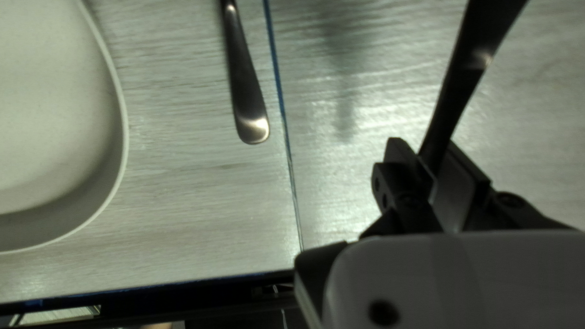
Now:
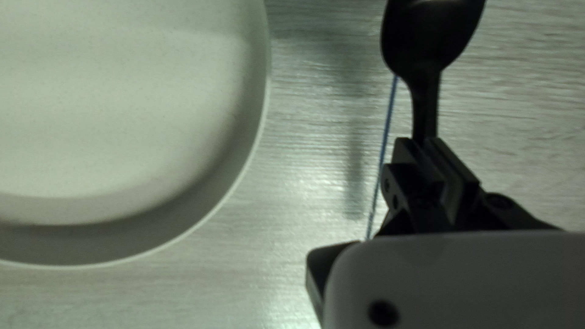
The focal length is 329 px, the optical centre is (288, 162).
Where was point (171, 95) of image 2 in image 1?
[36, 81]
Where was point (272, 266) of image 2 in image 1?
[208, 223]
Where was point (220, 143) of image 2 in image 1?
[107, 122]
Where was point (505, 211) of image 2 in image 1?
on the gripper
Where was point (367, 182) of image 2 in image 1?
moved
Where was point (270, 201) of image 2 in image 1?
[183, 167]
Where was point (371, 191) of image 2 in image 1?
moved
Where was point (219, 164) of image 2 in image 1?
[113, 143]
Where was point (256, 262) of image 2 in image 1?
[191, 221]
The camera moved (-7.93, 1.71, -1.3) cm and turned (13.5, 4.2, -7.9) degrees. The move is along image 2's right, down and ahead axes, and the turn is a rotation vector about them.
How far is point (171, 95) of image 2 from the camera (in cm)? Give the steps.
In image 1: (36, 81)
Lens distortion: small
Corrected for the turn = (36, 81) rotated by (-13.5, -4.2, 7.9) degrees = (16, 122)
Parallax in x = 16 − 171 = -155 px
Pixels from centre = 16 − 288 = -272 px
Depth = (focal length × move right − pixels from centre × move ahead) ÷ parallax = (329 × (-7.93) − (-272) × (-1.3)) ÷ (-155) = (-2608.97 − 353.6) ÷ (-155) = -2962.57 ÷ (-155) = 19.1 cm
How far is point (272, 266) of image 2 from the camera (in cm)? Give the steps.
In image 1: (208, 223)
Lens distortion: small
Corrected for the turn = (208, 223) rotated by (-13.5, -4.2, 7.9) degrees = (161, 296)
Parallax in x = 161 − 272 = -111 px
Pixels from centre = 161 − 288 = -127 px
Depth = (focal length × move right − pixels from centre × move ahead) ÷ parallax = (329 × (-7.93) − (-127) × (-1.3)) ÷ (-111) = (-2608.97 − 165.1) ÷ (-111) = -2774.07 ÷ (-111) = 25.0 cm
